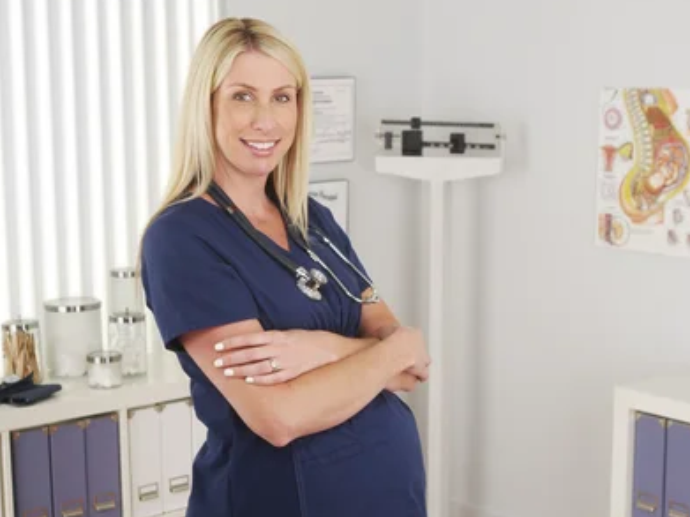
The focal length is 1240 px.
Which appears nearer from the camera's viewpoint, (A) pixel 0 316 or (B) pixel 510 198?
(A) pixel 0 316

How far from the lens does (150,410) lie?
3.27 m

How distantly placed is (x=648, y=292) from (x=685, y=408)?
25.9 inches

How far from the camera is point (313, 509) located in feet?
6.23

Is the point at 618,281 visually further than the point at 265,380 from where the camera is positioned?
Yes

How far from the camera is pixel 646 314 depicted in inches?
149

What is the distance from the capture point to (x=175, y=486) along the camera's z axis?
336cm

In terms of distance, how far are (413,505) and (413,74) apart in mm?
2602

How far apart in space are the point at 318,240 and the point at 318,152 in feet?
6.54

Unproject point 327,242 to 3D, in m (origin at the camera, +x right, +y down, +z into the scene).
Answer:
(-0.03, -0.03, 2.16)

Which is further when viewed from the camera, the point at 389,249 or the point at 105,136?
the point at 389,249

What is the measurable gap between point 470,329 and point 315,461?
2476 mm

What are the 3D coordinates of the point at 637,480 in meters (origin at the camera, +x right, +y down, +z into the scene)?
(0.78, 0.59, 3.32)

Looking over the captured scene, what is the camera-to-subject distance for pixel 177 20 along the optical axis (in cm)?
370

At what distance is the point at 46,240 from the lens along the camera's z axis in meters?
3.46

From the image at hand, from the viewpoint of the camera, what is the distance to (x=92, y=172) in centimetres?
355

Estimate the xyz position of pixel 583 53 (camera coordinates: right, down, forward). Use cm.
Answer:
(74, -64, 388)

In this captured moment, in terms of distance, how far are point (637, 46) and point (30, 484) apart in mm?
2152

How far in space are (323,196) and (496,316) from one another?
73 cm

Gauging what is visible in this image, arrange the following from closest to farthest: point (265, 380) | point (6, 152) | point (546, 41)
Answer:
point (265, 380), point (6, 152), point (546, 41)

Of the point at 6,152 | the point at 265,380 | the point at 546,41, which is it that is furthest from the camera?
the point at 546,41

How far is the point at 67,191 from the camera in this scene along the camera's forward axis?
3503 millimetres

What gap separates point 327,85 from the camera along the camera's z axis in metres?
4.10
